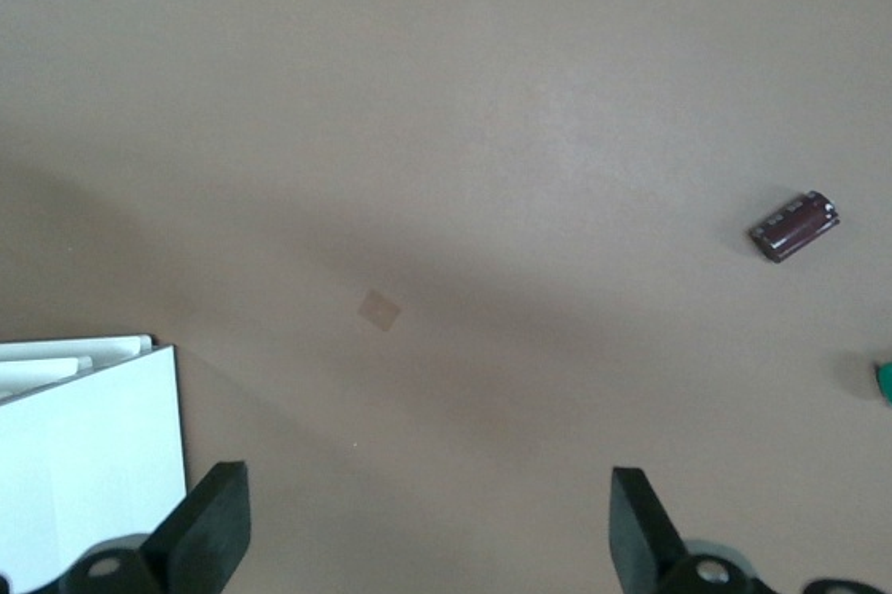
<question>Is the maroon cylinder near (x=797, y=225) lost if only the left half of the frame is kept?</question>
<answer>Yes</answer>
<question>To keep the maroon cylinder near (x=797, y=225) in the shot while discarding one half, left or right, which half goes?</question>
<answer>Left</answer>
